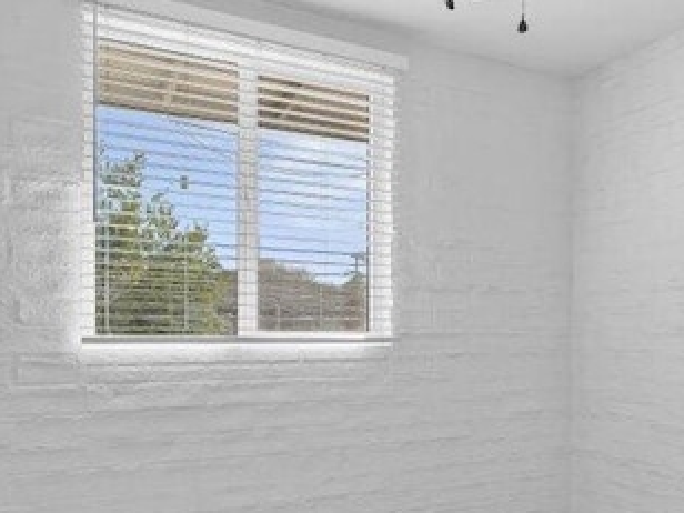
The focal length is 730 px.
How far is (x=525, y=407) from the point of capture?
11.4 feet

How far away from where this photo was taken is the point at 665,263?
310 cm

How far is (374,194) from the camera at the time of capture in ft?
10.8

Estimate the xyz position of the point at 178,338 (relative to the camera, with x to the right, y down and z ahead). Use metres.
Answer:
(-0.61, 0.32, 2.86)

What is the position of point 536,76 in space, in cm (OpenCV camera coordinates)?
(98, -90, 366)

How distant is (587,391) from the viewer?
3.50 meters

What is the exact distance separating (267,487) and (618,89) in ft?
7.97

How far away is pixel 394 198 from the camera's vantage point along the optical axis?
10.8 ft

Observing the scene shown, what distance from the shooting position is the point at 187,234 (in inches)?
115

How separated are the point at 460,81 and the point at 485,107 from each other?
17 centimetres

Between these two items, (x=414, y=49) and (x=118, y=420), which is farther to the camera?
(x=414, y=49)

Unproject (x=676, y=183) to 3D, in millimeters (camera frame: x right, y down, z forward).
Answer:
(1468, -322, 3078)

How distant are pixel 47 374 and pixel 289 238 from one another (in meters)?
1.04

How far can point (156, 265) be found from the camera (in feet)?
9.38

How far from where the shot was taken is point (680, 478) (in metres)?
2.92

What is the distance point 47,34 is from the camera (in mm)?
2776

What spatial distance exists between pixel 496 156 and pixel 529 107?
336mm

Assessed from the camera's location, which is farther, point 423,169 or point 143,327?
point 423,169

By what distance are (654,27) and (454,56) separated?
0.90m

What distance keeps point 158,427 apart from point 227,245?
0.74 m
